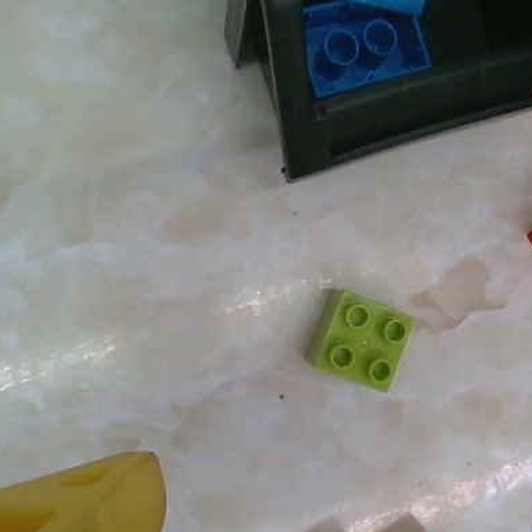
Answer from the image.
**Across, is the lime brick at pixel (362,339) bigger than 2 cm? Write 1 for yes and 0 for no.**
1

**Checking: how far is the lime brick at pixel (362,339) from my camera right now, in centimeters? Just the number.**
20.5

